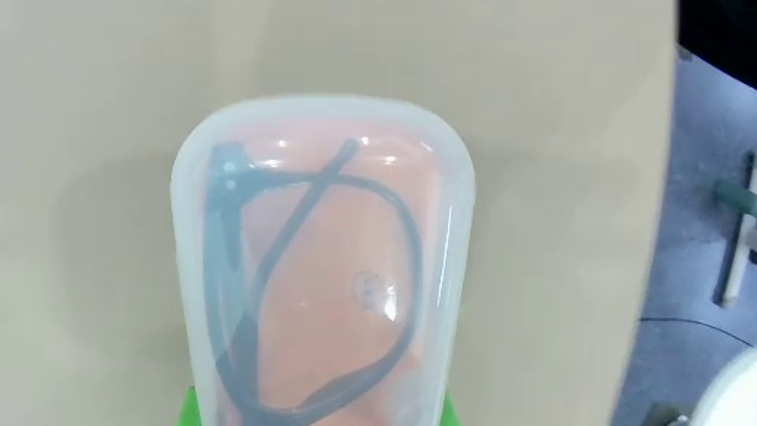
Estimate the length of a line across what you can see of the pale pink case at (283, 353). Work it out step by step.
Real size ≈ 5.6 cm
Opposite edges: (191, 353), (450, 353)
Apparent size = 450 - 191 = 259 px
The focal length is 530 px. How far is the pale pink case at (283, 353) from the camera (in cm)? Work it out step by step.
Depth = focal length × real size / apparent size = 530 × 5.6 / 259 = 11.5 cm
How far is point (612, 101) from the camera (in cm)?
19.0
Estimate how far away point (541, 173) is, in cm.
20.2
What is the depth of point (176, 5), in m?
0.156
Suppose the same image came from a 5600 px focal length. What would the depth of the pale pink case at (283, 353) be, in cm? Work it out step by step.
Depth = focal length × real size / apparent size = 5600 × 5.6 / 259 = 121.1 cm
